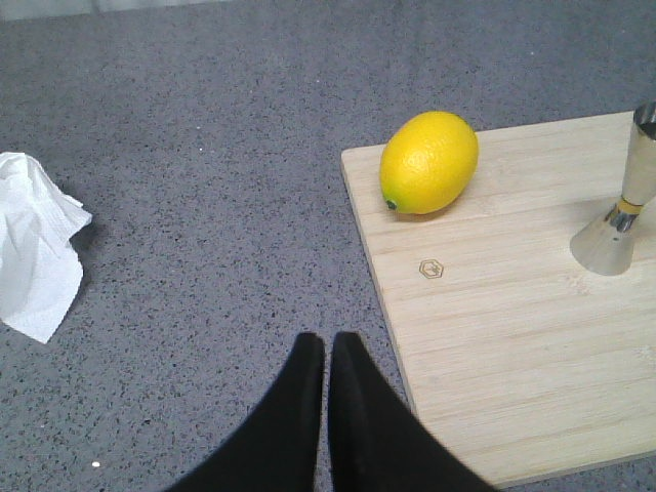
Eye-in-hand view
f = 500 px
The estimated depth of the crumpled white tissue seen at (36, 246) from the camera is 15 inches.
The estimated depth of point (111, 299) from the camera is 15 inches.
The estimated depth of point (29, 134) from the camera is 19 inches.
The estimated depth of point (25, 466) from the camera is 12 inches.
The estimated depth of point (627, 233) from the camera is 14 inches.
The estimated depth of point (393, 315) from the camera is 13 inches.
